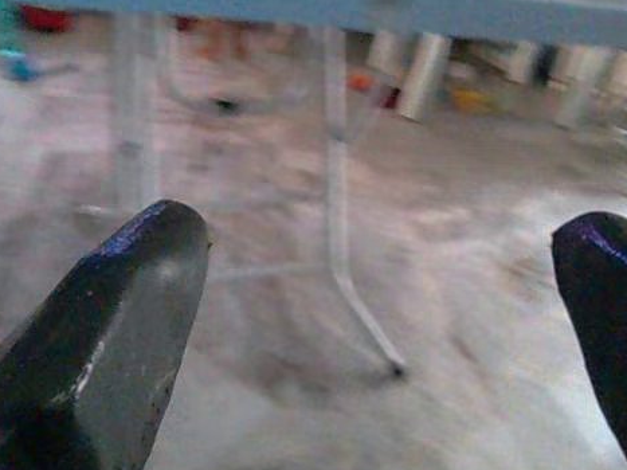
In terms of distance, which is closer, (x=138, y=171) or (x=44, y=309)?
(x=44, y=309)

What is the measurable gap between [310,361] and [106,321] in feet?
3.085

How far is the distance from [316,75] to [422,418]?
602 mm

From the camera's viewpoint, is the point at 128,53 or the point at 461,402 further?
the point at 461,402

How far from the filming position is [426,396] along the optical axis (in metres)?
0.959

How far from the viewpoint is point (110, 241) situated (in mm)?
82

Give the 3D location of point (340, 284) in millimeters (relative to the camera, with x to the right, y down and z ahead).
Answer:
(50, 88, 989)

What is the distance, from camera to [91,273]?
0.235 ft

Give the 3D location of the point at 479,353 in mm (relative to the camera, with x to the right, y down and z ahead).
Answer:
(322, 228, 1049)

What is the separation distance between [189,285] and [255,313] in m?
0.970

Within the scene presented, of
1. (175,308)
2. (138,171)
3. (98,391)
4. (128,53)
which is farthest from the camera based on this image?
(138,171)

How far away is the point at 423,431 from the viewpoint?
913 mm

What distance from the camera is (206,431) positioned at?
2.900ft

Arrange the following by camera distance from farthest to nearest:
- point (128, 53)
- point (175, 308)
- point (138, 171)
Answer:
point (138, 171)
point (128, 53)
point (175, 308)

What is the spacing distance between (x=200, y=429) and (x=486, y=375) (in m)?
0.517

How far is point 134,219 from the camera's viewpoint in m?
0.091

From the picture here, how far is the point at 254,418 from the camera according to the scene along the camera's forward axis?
0.900m

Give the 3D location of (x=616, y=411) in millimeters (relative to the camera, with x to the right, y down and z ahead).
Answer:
(46, 26, 81)

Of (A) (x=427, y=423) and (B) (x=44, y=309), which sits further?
(A) (x=427, y=423)

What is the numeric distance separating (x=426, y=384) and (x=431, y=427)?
0.081 meters

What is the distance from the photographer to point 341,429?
0.900m

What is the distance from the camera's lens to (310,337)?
40.20 inches
